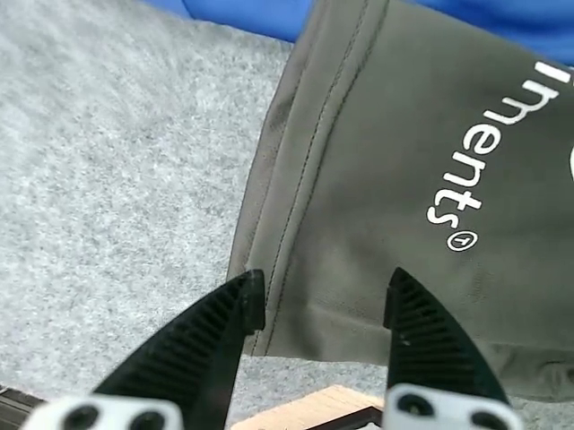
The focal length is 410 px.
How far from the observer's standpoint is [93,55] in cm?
15.1

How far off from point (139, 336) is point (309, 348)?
85 mm

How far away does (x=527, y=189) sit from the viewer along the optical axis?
15.1 centimetres

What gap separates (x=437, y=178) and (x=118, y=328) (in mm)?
162

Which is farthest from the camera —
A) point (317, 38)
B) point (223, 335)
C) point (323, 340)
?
point (323, 340)

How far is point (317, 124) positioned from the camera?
0.479 feet

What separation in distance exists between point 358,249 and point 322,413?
11.0cm

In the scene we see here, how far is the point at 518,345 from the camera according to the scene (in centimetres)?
17.7

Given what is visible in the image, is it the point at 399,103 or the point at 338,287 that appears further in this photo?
the point at 338,287

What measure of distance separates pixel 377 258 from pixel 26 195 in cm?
15.0

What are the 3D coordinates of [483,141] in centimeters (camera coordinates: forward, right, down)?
(14.9, 7.5, -2.6)

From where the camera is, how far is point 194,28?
0.147 meters

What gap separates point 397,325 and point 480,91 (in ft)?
0.294

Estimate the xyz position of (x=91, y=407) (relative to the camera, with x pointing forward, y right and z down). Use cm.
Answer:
(7.4, -3.4, 3.5)

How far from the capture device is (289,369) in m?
0.211

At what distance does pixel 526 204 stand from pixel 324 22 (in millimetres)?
100

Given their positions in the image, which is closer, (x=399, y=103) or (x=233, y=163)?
(x=399, y=103)

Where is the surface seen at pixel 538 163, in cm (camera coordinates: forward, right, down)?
(14.9, 9.5, -1.7)

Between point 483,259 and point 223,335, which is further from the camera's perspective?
point 483,259

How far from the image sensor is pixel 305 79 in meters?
0.142

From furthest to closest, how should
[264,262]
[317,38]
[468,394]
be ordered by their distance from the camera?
[264,262] → [317,38] → [468,394]

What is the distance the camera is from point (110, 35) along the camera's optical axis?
0.487 ft

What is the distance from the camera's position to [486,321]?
0.571ft
